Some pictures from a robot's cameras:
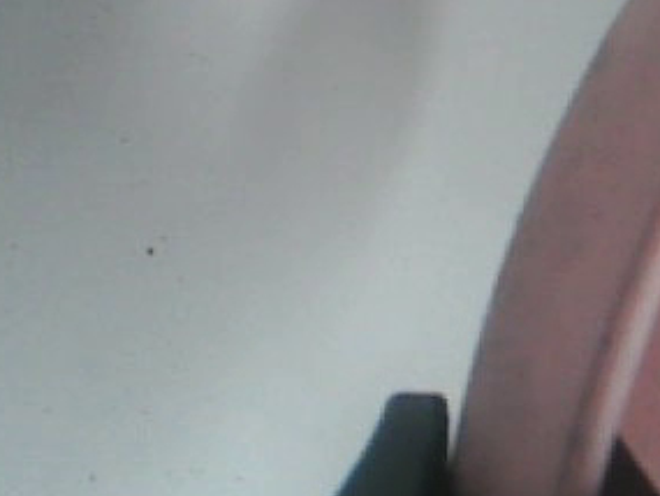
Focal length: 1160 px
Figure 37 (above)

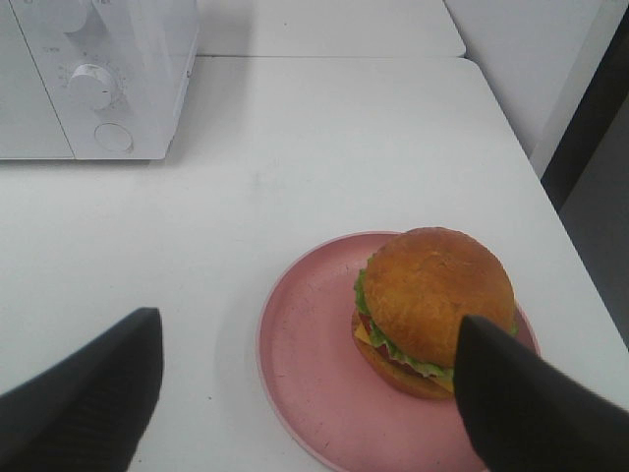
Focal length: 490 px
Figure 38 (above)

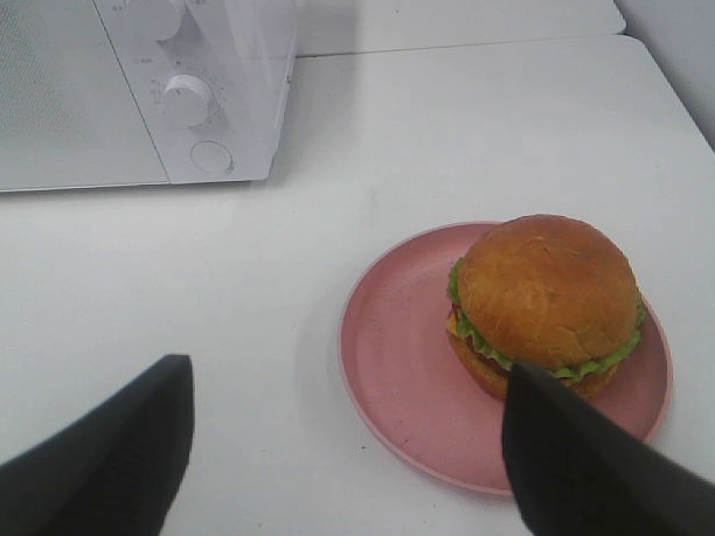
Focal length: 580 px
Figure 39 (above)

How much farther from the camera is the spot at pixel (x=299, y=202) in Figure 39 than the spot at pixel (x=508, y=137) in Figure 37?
28 cm.
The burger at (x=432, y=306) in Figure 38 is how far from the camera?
31 cm.
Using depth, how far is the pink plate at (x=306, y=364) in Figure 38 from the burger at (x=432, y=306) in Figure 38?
12 cm.
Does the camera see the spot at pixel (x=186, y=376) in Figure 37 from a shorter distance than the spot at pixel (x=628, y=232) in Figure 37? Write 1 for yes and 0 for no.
0
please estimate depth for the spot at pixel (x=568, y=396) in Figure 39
10 cm.
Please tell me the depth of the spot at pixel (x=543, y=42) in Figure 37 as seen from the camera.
26 cm.
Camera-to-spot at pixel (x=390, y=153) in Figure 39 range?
57 cm.
